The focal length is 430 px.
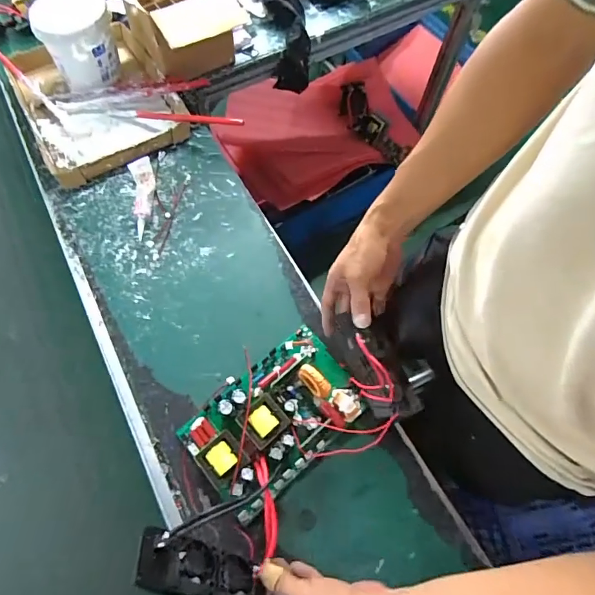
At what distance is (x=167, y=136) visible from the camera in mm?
686

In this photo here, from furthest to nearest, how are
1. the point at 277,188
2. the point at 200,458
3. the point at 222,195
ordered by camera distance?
1. the point at 277,188
2. the point at 222,195
3. the point at 200,458

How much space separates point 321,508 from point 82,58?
771 mm

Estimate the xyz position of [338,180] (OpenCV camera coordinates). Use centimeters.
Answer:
(10.9, -32.1, 117.1)

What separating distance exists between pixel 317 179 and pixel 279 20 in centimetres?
42.2

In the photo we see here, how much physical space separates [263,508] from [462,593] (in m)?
0.212

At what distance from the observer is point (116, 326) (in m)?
0.569

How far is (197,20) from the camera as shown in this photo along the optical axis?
0.643 m

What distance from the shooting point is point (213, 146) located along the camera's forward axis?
2.344 ft

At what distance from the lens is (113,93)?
726mm

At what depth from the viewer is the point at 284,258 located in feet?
2.067

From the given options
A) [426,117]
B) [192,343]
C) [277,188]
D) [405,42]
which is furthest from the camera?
[405,42]

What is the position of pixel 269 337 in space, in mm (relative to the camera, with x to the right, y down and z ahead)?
(-40, 54, 593)

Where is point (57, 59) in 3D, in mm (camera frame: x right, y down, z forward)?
(-424, -418, 703)

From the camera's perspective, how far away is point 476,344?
38.9cm

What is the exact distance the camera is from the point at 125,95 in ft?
2.382

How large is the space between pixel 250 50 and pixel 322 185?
0.429m

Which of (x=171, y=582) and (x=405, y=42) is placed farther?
(x=405, y=42)

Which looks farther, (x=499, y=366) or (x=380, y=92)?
(x=380, y=92)

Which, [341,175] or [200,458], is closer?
[200,458]

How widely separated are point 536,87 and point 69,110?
72.2 cm

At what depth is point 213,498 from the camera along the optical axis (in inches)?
19.67

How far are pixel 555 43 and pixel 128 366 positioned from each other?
54.9 cm
